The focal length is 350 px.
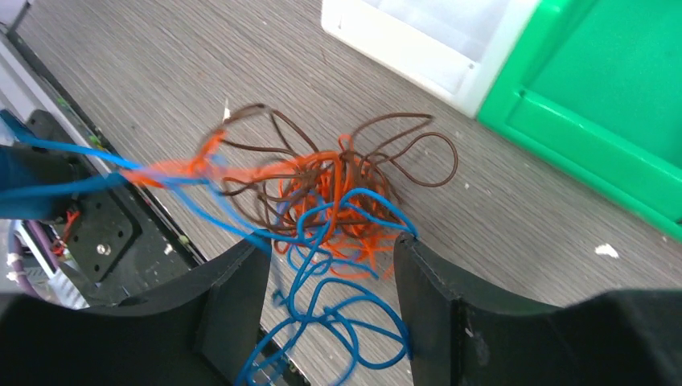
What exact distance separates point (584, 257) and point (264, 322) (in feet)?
0.700

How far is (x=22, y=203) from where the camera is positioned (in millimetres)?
284

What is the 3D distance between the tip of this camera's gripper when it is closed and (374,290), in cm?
10.0

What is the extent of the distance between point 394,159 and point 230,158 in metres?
0.135

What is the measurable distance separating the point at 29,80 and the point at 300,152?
356 mm

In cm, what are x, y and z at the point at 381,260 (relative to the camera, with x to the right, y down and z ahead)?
(3.0, 4.3, 23.5)

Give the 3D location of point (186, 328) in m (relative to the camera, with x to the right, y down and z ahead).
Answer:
(-0.029, 0.026, 0.067)

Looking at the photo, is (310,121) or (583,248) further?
(310,121)

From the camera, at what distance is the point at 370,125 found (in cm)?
24.8

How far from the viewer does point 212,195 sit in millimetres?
288

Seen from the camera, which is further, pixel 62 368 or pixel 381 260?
pixel 381 260

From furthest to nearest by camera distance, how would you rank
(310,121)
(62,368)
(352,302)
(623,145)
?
(310,121) → (352,302) → (623,145) → (62,368)

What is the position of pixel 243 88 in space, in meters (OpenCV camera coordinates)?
(-0.078, -0.090, 0.289)

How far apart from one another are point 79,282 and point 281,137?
242 mm

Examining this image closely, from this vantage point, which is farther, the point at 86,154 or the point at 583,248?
the point at 86,154

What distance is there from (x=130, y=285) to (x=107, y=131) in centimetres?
15.3

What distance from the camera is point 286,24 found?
0.922 feet

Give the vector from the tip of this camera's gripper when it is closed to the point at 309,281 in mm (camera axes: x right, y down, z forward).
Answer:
(-17, 42, 102)

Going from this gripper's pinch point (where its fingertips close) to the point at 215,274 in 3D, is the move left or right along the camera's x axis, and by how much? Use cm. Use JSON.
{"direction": "left", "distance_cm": 3.0}

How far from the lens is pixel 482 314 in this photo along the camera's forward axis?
0.061m

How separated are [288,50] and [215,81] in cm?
7.2

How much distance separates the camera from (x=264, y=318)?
10.23 inches

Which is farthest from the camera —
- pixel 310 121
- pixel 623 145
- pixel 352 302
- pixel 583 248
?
pixel 310 121

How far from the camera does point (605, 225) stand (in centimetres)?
19.5

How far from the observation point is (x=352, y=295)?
23.9 cm

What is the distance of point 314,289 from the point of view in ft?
0.817

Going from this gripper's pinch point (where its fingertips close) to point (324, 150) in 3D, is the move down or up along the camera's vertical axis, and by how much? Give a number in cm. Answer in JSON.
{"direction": "up", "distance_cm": 5.2}
